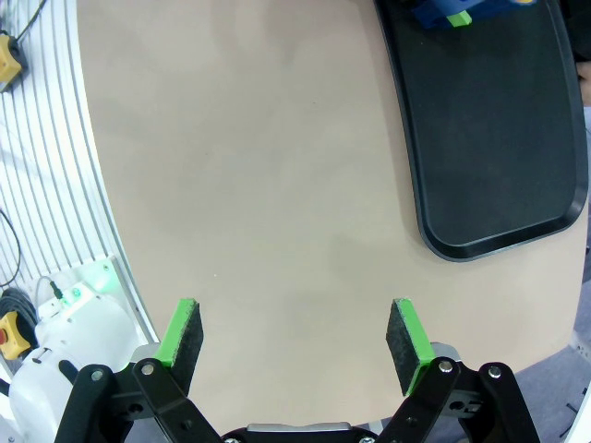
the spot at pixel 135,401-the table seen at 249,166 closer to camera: The spot at pixel 135,401
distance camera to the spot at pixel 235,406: 404 millimetres
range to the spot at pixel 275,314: 364 millimetres
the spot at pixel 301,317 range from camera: 366 millimetres
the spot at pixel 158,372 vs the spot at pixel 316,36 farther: The spot at pixel 316,36
